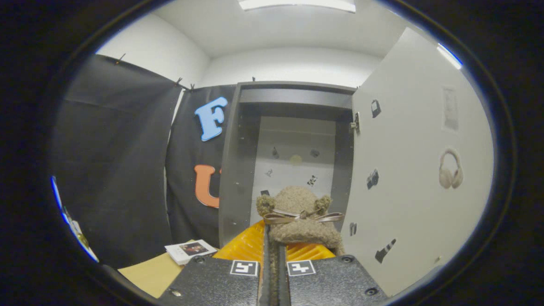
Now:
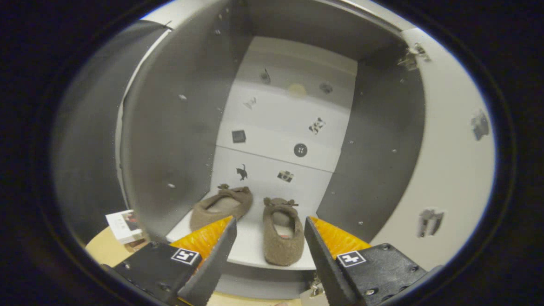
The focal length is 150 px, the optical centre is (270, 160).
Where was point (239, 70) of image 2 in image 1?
[258, 151]
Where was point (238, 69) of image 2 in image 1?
[257, 150]
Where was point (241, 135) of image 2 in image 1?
[266, 193]
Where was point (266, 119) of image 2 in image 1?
[280, 181]
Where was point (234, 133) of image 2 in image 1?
[261, 192]
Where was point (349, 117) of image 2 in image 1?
[333, 169]
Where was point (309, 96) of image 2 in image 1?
[304, 162]
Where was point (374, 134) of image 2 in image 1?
[342, 183]
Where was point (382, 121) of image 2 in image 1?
[345, 175]
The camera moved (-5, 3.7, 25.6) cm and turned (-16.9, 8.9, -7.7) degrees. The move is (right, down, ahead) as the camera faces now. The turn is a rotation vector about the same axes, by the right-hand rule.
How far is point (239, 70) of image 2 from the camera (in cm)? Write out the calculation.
Match in image 1: (258, 151)
Lens distortion: too large to triangulate
Estimated depth ≈ 34.0 cm
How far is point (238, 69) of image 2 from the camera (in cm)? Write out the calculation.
Match in image 1: (257, 150)
Lens distortion: too large to triangulate
Estimated depth ≈ 33.2 cm
